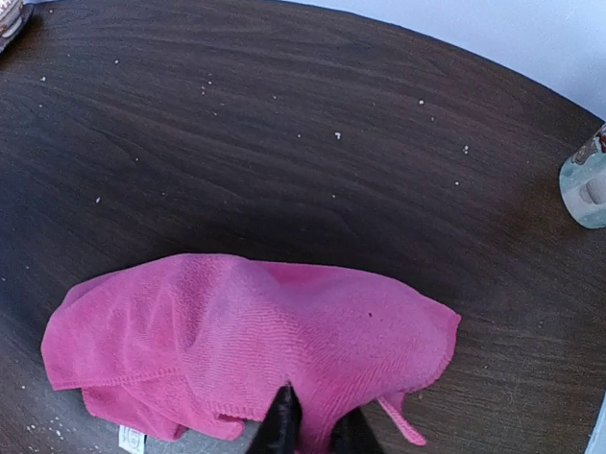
Operator: Of point (x=448, y=293) and point (x=116, y=81), which is a longer way from the camera?
Robot: point (x=116, y=81)
Operator: camera to point (x=229, y=47) distance pls
Use millimeters. Leave out the unit.
Robot: 296
Operator: How distant is point (x=116, y=81) from point (x=448, y=293)? Use millimeters. Leave out the unit.
Robot: 388
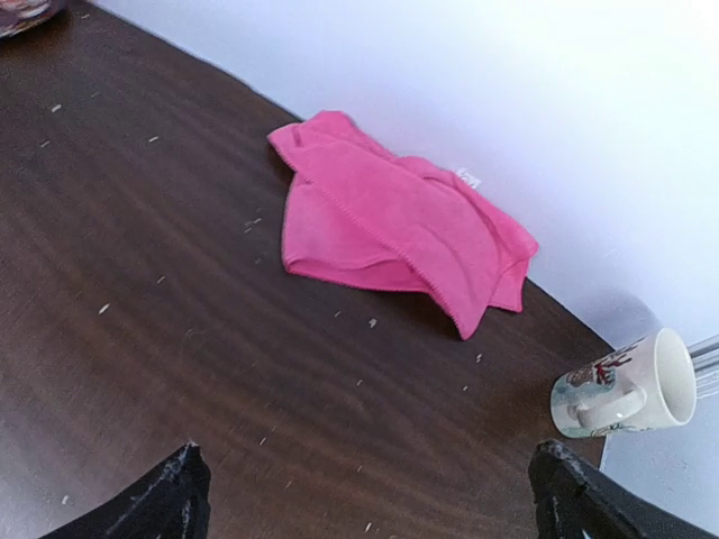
Operator: Of point (x=326, y=500) and point (x=249, y=275), which is a longer way from the camera?
Robot: point (x=249, y=275)
Operator: camera to point (x=67, y=265) distance pls
Use millimeters. Leave out the unit.
Robot: 248
Operator: How distant is point (x=508, y=80) from point (x=67, y=265)? Use millimeters. Leave out the unit.
Robot: 397
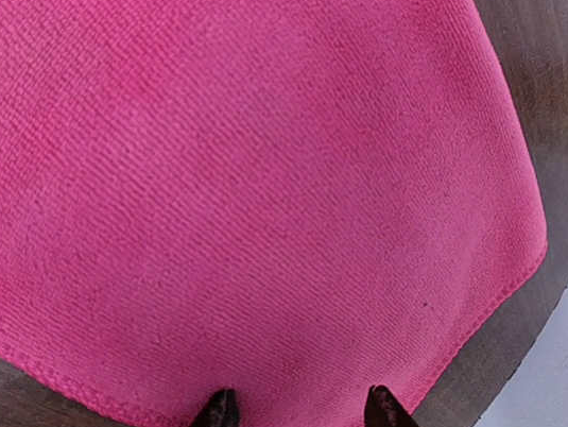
Operator: Of point (x=406, y=125) and point (x=27, y=12), which is a longer way from the camera?
Robot: point (x=406, y=125)
Operator: camera to point (x=465, y=422) distance pls
Use millimeters. Leave out the unit.
Robot: 211
Operator: How distant is point (x=465, y=422) from point (x=27, y=12)? Use millimeters. Leave out the unit.
Robot: 308
